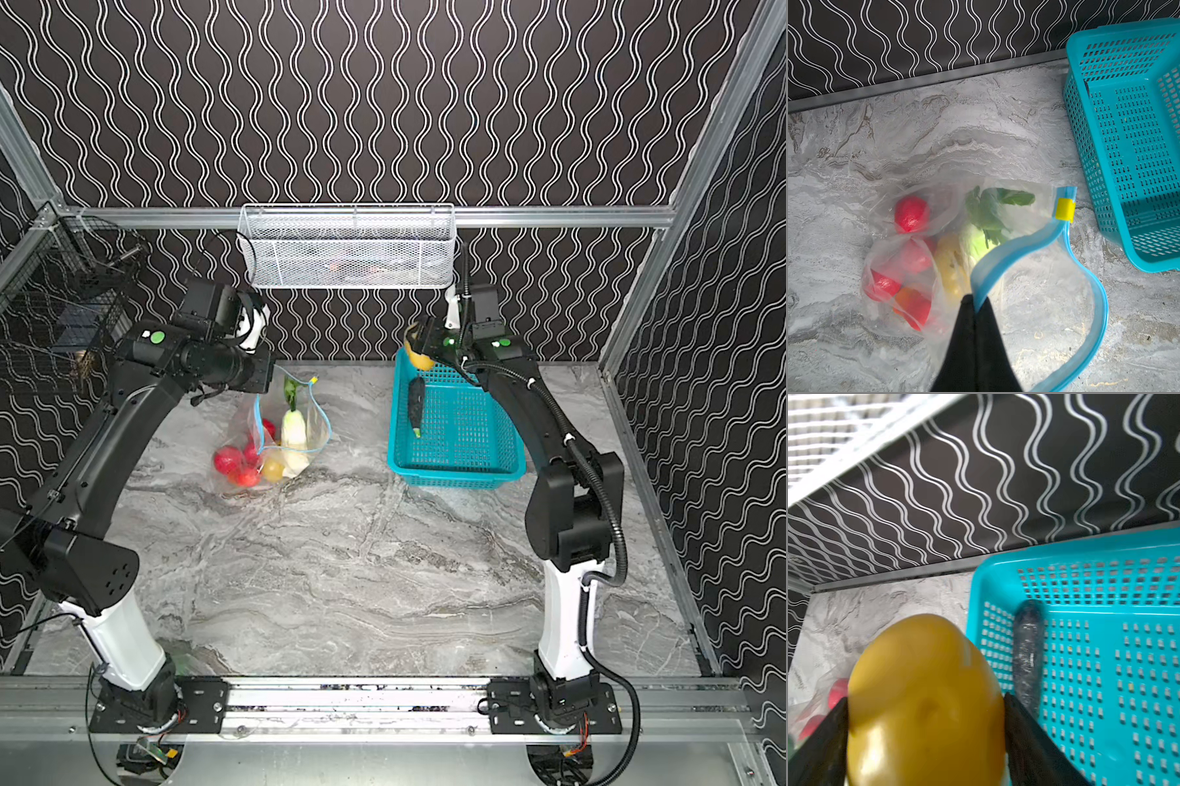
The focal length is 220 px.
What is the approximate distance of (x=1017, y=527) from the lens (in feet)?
1.199

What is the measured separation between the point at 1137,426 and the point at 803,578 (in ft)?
2.624

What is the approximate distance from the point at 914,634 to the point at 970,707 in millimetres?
31

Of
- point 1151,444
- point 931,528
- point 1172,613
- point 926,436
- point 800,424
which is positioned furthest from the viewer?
point 931,528

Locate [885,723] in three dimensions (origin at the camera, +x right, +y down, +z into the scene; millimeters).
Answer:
(-32, 41, 66)

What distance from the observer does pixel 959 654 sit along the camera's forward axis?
85 millimetres

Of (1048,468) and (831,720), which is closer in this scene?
(831,720)

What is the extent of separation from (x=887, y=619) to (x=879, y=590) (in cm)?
8.0

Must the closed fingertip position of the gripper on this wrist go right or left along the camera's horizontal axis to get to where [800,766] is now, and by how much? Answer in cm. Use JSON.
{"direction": "left", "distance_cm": 2.3}

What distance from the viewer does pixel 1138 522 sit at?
35.3 cm

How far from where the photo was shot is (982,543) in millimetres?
405

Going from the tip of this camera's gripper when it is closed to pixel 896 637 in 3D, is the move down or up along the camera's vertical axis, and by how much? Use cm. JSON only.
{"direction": "up", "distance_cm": 3.0}

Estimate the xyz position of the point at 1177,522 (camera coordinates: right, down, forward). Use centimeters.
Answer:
(23.6, -8.1, 35.1)

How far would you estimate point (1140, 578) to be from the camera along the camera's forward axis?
0.854 feet

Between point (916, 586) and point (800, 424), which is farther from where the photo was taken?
point (916, 586)

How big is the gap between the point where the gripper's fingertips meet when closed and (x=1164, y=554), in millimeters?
234

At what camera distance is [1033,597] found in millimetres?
320

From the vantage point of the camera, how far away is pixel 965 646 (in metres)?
0.091

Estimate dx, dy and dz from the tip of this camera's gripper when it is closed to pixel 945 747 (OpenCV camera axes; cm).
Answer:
(1.3, -0.1, -2.2)

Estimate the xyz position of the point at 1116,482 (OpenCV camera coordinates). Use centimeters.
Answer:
(14.3, -11.5, 29.5)

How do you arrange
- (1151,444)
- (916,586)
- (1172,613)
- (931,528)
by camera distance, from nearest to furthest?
(1151,444) → (1172,613) → (931,528) → (916,586)

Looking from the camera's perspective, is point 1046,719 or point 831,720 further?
point 1046,719

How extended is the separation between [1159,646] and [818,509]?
50.2 centimetres

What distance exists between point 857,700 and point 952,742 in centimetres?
3.5

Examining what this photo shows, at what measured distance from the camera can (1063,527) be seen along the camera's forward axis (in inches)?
14.39

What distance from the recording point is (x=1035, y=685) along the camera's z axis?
0.293m

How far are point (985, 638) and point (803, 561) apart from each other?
536mm
